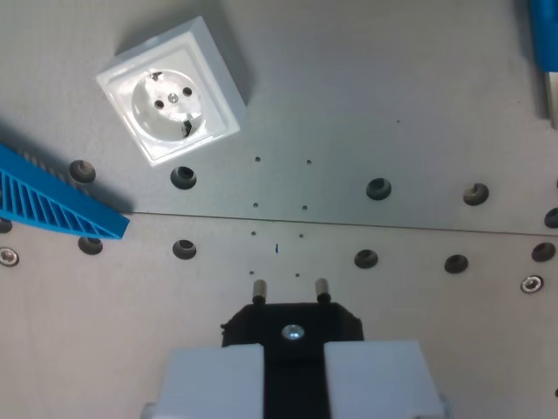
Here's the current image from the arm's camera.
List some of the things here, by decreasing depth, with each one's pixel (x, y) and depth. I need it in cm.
1. blue plastic part: [30, 195], 33.7 cm
2. white power socket: [174, 92], 30.0 cm

